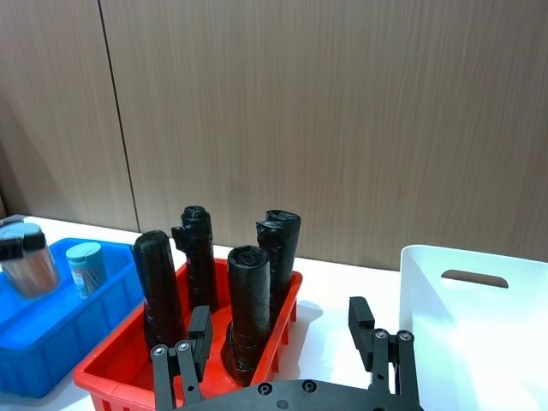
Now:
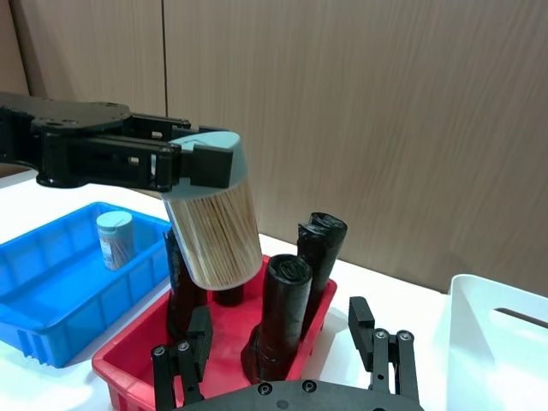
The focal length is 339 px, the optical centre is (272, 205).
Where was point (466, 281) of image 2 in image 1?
[415, 251]
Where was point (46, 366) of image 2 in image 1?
[27, 398]
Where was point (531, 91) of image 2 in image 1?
[438, 80]
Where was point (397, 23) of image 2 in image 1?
[318, 37]
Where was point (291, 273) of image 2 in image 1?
[250, 260]
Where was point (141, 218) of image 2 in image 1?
[110, 246]
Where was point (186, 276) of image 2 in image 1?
[156, 284]
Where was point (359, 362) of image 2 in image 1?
[333, 344]
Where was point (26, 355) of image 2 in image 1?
[5, 392]
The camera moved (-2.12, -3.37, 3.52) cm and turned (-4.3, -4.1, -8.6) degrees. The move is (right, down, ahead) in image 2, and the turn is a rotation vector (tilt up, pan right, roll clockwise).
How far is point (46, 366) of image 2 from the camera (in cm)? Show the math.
Match in image 1: (27, 398)
Lens distortion: small
With the camera's turn undone = (27, 398) rotated by (4.3, 4.1, 8.6) degrees = (48, 324)
Shift in y = 324 - 366 = -42 px
Pixels from centre = 324 - 205 = 119 px
Depth = (focal length × move down - pixels from centre × move ahead) / shift = (339 × (-3.37) - 119 × 3.52) / (-42) = (-1142.43 - 418.88) / (-42) = -1561.31 / (-42) = 37.2 cm
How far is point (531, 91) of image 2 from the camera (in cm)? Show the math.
Match in image 1: (438, 80)
Lens distortion: small
With the camera's turn undone = (438, 80) rotated by (4.3, 4.1, 8.6) degrees = (495, 75)
Shift in x = 495 - 531 = -36 px
Pixels from centre = 495 - 272 = 223 px
Depth = (focal length × move right - pixels from centre × move ahead) / shift = (339 × (-2.12) - 223 × 3.52) / (-36) = (-718.68 - 784.96) / (-36) = -1503.64 / (-36) = 41.8 cm
